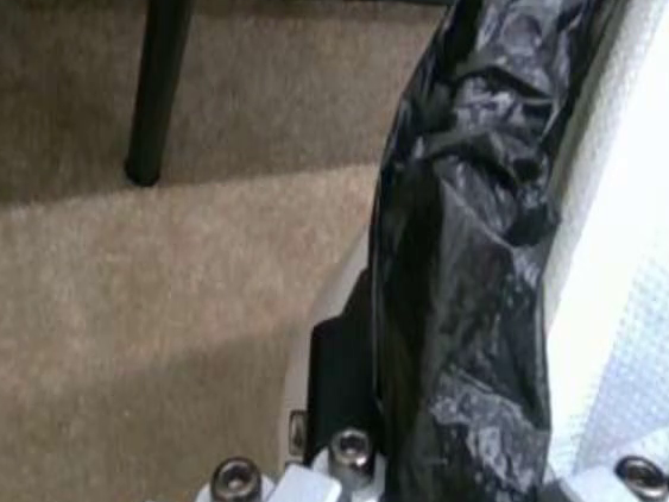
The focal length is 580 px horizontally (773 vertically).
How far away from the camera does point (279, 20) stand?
57.2cm

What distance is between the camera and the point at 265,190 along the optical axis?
20.02 inches

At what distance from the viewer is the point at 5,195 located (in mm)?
414

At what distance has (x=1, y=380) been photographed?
0.38m

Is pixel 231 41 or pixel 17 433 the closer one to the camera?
pixel 17 433

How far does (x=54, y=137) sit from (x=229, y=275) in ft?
0.50

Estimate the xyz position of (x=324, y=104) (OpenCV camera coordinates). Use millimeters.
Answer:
(-10, -105, 566)

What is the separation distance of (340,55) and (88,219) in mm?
280

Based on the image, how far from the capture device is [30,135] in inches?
17.16

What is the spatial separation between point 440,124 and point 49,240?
1.272ft

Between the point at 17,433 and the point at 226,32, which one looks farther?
the point at 226,32

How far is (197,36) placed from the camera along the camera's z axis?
1.730 ft

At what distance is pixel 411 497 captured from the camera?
9.2 centimetres

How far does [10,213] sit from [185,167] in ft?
0.44

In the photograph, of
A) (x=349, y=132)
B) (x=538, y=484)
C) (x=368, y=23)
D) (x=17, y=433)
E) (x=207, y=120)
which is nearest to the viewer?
(x=538, y=484)

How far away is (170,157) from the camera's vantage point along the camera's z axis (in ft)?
1.57

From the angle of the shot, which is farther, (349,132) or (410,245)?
(349,132)

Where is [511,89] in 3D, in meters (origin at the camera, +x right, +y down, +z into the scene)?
(0.032, -0.022, 0.105)

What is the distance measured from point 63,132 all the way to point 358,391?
0.40 metres

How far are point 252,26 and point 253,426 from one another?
284mm

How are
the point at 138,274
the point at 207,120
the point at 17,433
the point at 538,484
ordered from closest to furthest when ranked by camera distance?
1. the point at 538,484
2. the point at 17,433
3. the point at 138,274
4. the point at 207,120

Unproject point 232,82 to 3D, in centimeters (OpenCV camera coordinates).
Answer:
(-9.2, -11.2, 52.8)

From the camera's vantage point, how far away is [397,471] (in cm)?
9.5
